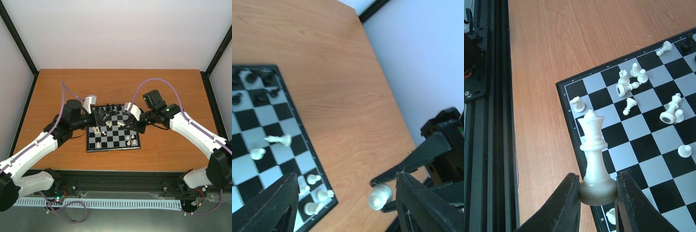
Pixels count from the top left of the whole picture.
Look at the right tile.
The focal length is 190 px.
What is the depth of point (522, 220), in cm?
26.6
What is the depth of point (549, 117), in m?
0.320
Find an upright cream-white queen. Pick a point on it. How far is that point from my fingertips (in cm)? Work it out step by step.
Where the fingertips would meet: pixel (597, 182), depth ≈ 9.5 cm
Upright cream-white queen: pixel (596, 154), depth ≈ 8.6 cm
Forward = object depth - fingertip depth = 8.6 - 9.5 = -0.9 cm
Right of the fingertips ≈ -0.1 cm
Down from the fingertips ≈ -1.6 cm
Straight-line distance = sqrt(forward^2 + right^2 + down^2) = sqrt((-0.9)^2 + (-0.1)^2 + (-1.6)^2) = 1.8 cm
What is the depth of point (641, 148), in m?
0.254
